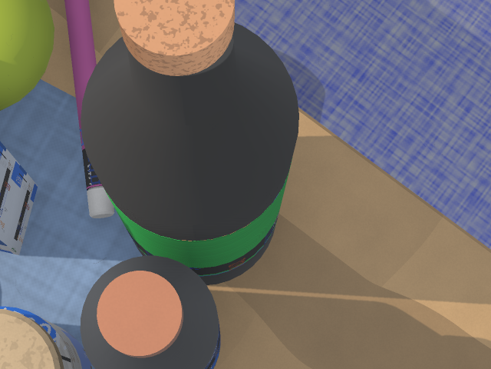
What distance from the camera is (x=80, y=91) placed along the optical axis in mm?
574

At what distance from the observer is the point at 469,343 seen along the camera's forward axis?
56.3cm

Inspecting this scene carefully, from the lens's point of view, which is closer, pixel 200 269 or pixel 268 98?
pixel 268 98

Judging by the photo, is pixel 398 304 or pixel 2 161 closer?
pixel 2 161

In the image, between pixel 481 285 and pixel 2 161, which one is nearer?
pixel 2 161

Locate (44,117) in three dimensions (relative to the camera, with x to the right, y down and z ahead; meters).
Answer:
(-0.104, -0.035, 0.583)

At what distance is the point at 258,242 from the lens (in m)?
0.498

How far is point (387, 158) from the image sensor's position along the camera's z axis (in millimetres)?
1298

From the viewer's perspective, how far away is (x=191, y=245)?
1.415 ft

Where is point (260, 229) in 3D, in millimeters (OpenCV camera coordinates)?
(6, 18, 460)

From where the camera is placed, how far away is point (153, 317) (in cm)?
39.7

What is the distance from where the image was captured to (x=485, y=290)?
0.569 m

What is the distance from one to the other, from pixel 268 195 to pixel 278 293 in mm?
180

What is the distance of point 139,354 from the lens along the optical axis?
394 millimetres

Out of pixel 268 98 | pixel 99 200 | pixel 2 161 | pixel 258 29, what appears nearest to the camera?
pixel 268 98

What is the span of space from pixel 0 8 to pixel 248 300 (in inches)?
7.32

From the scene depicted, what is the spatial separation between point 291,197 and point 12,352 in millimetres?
178

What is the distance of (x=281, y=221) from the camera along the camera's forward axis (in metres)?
0.574

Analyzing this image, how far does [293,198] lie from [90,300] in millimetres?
165

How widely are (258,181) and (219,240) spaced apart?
0.055 metres

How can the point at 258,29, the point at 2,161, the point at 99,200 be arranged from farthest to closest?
1. the point at 258,29
2. the point at 99,200
3. the point at 2,161

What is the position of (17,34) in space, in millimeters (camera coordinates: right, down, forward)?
(-106, -70, 525)

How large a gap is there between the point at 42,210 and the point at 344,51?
79.9 cm
